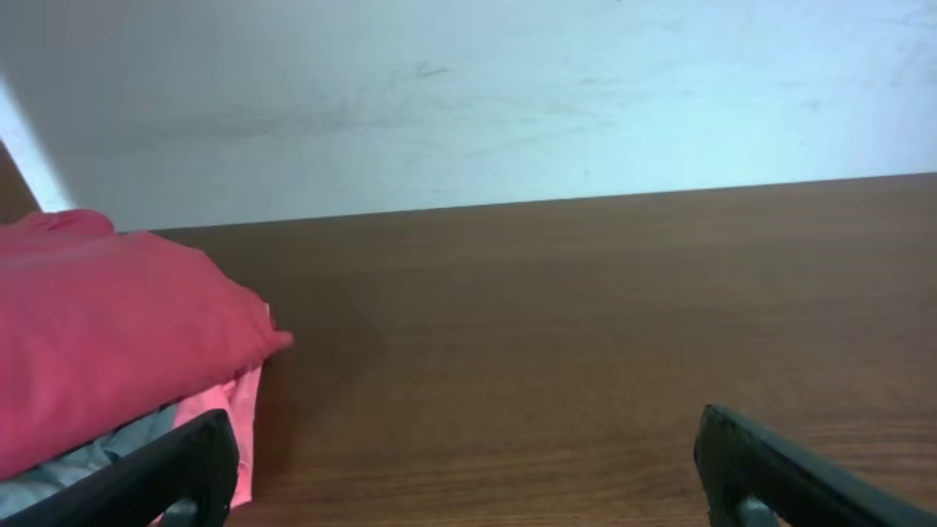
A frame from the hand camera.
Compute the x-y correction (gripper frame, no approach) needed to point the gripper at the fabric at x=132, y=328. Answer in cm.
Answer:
Left 17.0 cm and down 6.2 cm.
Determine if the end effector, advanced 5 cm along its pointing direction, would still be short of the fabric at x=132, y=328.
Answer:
Yes.
